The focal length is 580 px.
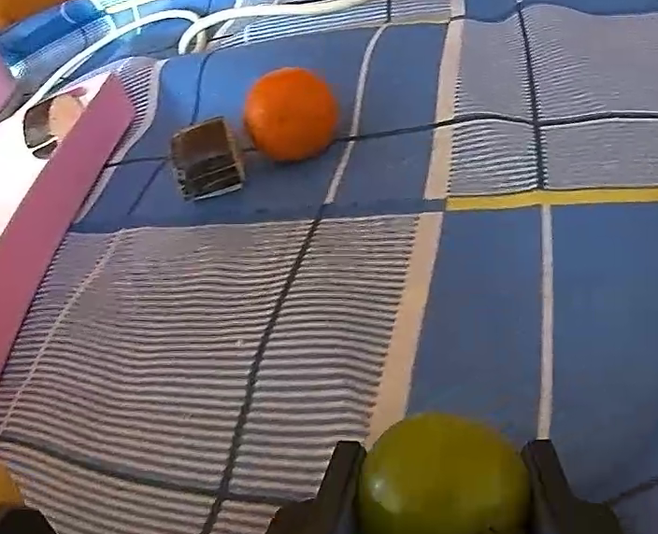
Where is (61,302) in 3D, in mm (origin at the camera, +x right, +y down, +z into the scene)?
(-111, 13, 218)

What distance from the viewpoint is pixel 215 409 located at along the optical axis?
0.519 feet

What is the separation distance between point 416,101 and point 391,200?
6.5cm

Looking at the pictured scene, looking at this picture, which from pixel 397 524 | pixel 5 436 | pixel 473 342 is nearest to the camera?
pixel 397 524

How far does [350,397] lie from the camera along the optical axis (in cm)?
14.7

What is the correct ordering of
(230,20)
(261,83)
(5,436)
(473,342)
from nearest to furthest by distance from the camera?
(473,342) → (5,436) → (261,83) → (230,20)

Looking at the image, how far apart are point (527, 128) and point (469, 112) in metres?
0.027

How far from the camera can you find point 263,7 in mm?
300

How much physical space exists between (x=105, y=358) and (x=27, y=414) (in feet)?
0.121

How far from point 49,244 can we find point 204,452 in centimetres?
14.2

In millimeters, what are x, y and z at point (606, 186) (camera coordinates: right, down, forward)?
(92, -29, 176)

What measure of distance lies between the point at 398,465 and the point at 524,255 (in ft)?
0.296

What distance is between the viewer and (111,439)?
16.1cm

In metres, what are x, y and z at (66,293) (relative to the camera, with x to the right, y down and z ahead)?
(-0.110, 0.009, 0.222)

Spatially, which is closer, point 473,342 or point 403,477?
point 403,477

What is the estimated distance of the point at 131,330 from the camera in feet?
0.637

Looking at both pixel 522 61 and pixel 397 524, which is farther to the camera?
pixel 522 61

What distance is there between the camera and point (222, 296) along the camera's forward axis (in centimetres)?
19.2

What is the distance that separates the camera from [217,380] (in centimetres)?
16.5

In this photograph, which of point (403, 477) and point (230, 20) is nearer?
point (403, 477)

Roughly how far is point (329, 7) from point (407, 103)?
98 millimetres

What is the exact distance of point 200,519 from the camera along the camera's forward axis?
0.133 metres

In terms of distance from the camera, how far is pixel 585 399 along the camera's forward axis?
126mm
